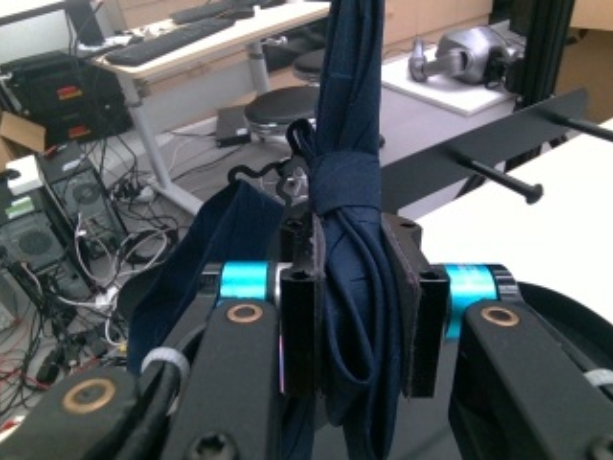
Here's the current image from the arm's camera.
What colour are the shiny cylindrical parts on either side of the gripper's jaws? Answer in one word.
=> Turquoise
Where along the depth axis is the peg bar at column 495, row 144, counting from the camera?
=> ~19.9 cm
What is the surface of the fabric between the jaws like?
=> Gathered folds and creases
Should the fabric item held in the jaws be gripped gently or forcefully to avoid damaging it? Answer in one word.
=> Gently
